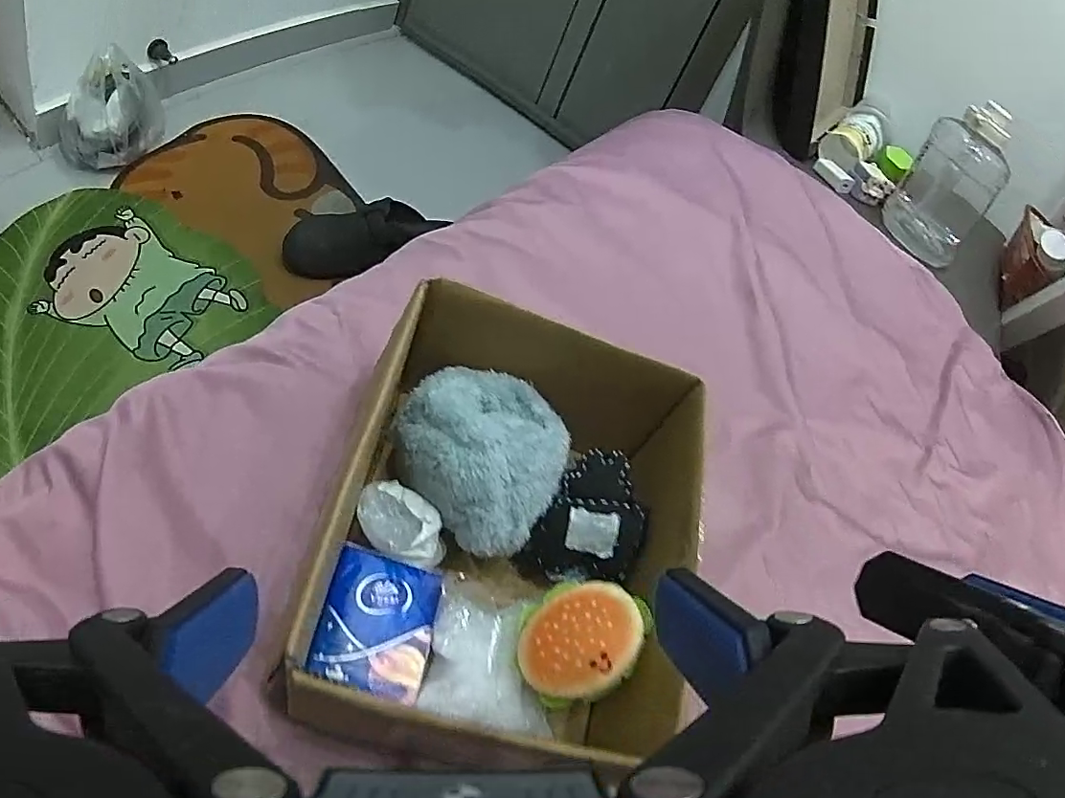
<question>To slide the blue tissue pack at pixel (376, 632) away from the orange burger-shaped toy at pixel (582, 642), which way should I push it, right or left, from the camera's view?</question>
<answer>left</answer>
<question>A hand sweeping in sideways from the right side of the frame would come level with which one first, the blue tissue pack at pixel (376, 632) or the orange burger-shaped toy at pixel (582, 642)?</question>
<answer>the orange burger-shaped toy</answer>
